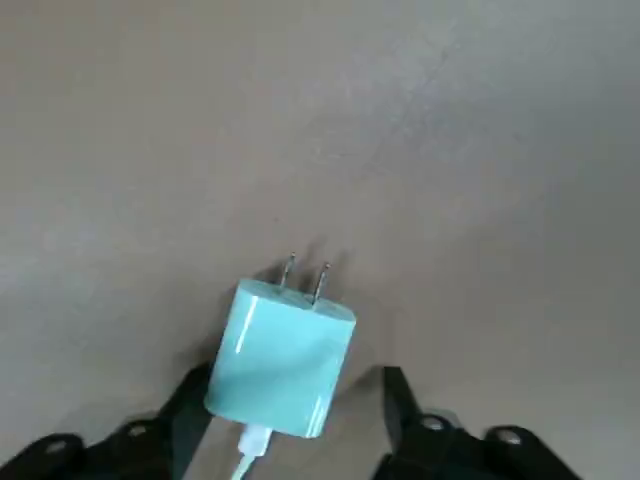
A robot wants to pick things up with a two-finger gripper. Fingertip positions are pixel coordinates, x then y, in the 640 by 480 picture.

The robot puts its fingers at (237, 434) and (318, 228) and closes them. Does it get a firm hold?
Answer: Yes

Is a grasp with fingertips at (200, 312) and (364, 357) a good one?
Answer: Yes

